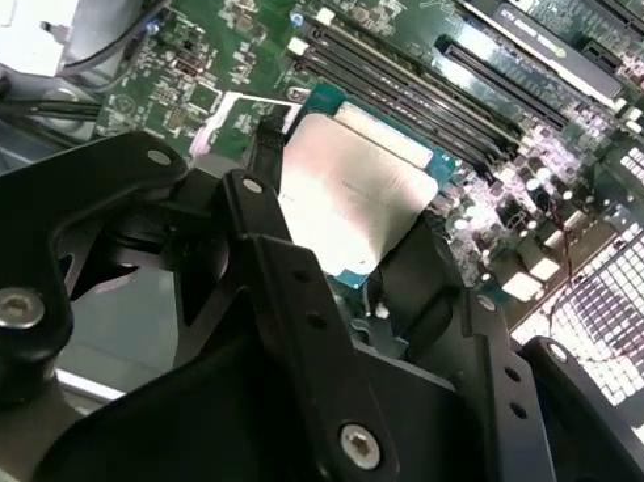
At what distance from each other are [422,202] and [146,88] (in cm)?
21.8

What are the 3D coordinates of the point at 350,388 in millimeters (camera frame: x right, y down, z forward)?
(4, 19, 69)

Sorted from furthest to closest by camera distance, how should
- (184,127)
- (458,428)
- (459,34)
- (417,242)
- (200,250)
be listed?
1. (184,127)
2. (459,34)
3. (417,242)
4. (200,250)
5. (458,428)

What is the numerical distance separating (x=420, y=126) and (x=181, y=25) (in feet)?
0.491

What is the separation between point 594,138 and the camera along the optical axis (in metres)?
0.326

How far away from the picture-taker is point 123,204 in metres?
0.092

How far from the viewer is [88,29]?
0.961 feet

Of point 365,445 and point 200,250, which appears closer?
point 365,445

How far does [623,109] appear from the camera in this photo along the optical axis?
0.831 feet

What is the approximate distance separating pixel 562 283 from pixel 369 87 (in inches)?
7.12

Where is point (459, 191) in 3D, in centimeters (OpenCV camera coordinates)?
(9.0, -3.2, 34.4)

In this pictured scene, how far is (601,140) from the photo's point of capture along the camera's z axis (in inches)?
12.88

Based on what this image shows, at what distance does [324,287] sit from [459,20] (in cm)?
24.6

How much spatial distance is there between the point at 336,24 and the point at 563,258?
214 mm

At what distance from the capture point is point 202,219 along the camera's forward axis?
0.103 m

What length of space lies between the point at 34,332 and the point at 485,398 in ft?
0.218

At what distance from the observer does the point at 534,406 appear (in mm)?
89

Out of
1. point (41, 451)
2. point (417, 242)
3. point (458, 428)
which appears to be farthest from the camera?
point (417, 242)

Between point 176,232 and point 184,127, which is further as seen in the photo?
point 184,127

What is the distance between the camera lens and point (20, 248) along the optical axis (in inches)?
2.67

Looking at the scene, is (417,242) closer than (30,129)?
Yes

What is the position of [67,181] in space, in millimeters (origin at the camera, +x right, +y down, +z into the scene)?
(-42, -10, 84)

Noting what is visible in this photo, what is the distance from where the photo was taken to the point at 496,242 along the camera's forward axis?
367 millimetres
